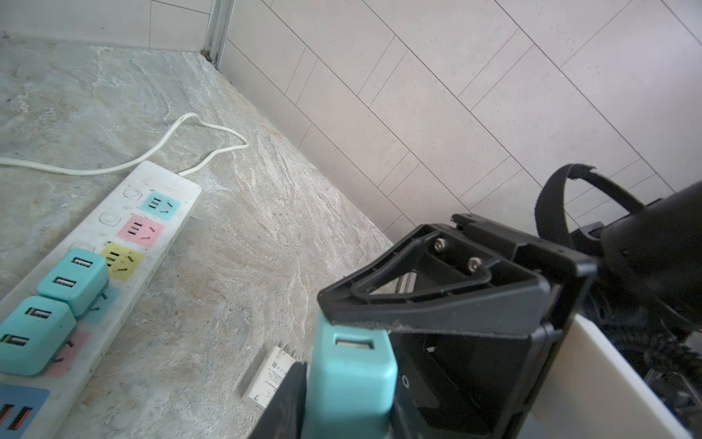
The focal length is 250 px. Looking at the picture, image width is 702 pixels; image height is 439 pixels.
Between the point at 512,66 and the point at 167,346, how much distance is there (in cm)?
66.8

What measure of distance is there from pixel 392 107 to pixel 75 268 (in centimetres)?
57.0

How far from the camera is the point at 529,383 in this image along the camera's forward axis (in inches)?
4.15

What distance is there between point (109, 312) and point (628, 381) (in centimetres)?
34.5

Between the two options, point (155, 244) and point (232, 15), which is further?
point (232, 15)

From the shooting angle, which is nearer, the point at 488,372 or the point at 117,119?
the point at 488,372

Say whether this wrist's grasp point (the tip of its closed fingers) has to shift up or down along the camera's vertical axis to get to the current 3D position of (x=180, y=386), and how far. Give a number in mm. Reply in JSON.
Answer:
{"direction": "down", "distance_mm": 100}

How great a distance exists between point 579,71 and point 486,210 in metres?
0.28

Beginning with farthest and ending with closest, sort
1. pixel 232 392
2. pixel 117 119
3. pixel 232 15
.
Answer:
pixel 232 15 → pixel 117 119 → pixel 232 392

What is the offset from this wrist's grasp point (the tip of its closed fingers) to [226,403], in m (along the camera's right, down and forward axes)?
(-0.123, 0.125, 0.169)

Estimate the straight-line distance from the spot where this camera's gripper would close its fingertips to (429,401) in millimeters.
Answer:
59

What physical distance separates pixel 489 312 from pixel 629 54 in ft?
1.90

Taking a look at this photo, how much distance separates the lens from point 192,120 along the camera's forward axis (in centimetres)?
46.7

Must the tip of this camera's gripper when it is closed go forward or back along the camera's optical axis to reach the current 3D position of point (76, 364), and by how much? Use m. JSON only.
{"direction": "forward", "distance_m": 0.106}

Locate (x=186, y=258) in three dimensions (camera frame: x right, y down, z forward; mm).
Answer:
(-204, 35, 324)

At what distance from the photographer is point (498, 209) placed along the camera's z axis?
574 mm

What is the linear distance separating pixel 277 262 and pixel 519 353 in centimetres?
34.8

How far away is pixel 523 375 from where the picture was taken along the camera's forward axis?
10.3cm

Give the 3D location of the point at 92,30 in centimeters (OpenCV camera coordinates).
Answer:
(-43.8, -33.1, 43.3)

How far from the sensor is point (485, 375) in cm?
11.6

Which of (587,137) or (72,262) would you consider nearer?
(72,262)

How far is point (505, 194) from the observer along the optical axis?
55.7 centimetres

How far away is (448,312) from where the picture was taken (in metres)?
0.09

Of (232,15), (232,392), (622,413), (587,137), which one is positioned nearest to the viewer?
(622,413)

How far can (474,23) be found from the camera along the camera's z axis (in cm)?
44.3

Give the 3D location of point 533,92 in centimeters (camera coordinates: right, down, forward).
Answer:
(35.9, -24.1, 45.8)

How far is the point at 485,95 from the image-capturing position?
487 mm
